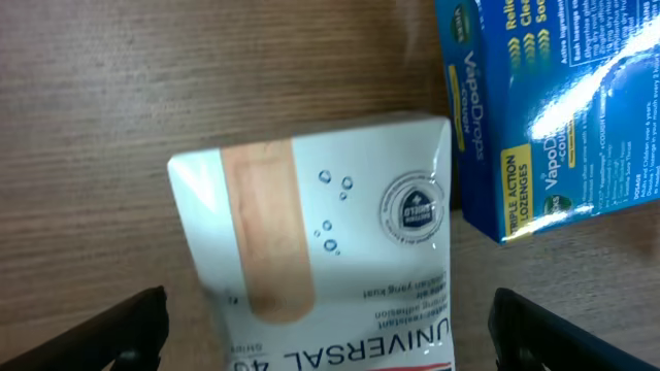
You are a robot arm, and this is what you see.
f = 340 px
teleop check: sideways distance from claw to the box located at (553, 60)?
Right 2.7 inches
Along the direction of approach, how far does the box located at (553, 60) lie ahead of the tips?
1.5 inches
I want to touch the white packet located at (315, 210). How should I move, in my own frame?
Left 0.1 inches / up 1.0 inches / forward 0.4 inches
In the robot's wrist image, does the tool tip move up or down to aim at the box located at (553, 60)?
Up
